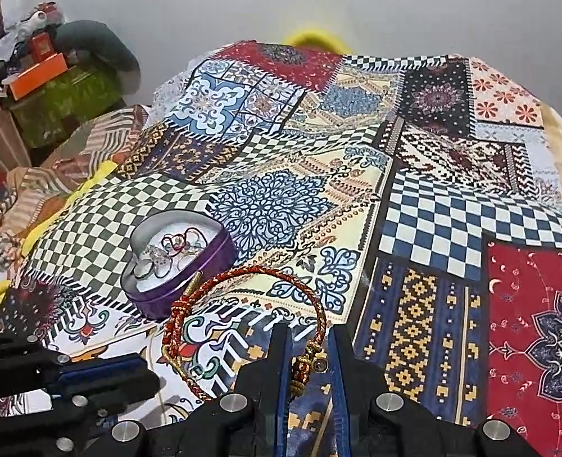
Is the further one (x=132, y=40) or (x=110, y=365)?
(x=132, y=40)

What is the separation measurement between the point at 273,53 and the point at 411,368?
69.8cm

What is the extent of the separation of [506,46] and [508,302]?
1307 mm

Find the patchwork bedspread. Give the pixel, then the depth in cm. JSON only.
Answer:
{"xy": [454, 226], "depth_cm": 25.4}

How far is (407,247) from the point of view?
0.241 metres

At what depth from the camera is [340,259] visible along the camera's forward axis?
0.235 m

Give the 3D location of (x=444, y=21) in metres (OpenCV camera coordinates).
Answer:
(0.597, -0.796, 1.032)

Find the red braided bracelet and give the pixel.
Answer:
(224, 298)

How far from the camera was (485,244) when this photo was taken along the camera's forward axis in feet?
0.804

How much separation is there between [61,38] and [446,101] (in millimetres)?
1526

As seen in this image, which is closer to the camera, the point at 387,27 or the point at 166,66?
the point at 387,27

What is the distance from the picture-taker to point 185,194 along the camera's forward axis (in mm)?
380

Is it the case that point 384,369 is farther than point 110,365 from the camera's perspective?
Yes

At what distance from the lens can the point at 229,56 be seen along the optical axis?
25.20 inches

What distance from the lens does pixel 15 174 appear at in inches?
33.35

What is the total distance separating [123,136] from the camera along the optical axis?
0.959 m

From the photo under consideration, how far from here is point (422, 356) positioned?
18.3 cm

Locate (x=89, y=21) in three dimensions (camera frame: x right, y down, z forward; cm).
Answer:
(-90.7, -97.8, 122.7)

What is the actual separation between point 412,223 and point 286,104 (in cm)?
40.4
